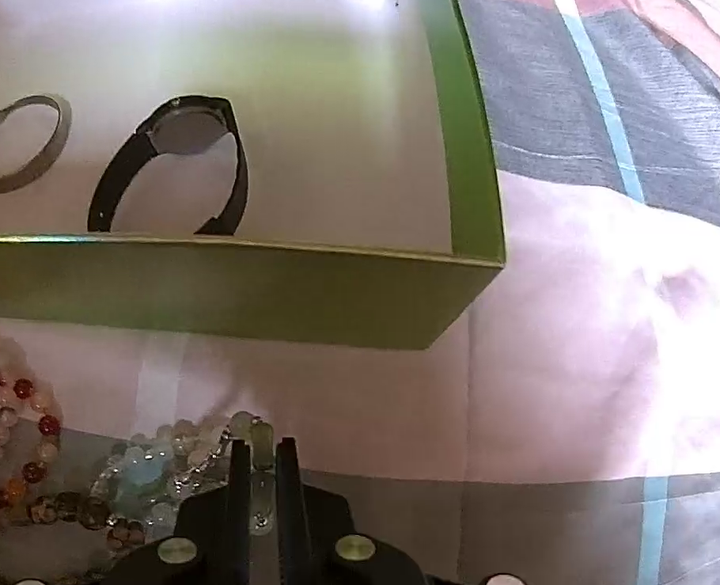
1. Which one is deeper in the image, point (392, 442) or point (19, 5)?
Point (19, 5).
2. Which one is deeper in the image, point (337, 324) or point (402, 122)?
Point (402, 122).
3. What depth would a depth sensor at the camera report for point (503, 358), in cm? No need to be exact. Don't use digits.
Eighteen centimetres.
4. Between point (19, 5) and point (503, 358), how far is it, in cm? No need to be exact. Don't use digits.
Thirty-three centimetres.
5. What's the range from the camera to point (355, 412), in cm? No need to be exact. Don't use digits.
Sixteen centimetres.
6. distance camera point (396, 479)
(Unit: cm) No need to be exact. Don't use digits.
Sixteen centimetres.
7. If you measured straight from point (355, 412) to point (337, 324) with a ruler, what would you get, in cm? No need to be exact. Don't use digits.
Three centimetres.
